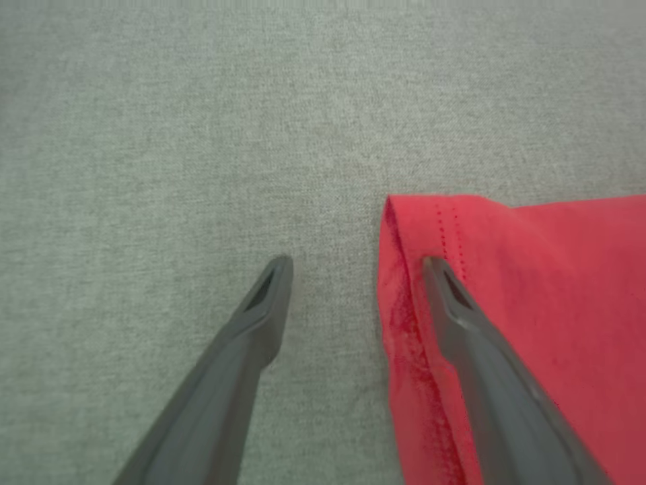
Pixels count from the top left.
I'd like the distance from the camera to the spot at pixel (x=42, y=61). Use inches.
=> 5.5 inches
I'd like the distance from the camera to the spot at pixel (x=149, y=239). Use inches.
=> 4.3 inches
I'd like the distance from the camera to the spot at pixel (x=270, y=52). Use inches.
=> 5.6 inches
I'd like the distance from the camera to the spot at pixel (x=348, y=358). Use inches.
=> 3.8 inches
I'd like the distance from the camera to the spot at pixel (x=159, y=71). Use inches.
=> 5.4 inches
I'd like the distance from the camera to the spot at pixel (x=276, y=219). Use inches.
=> 4.4 inches
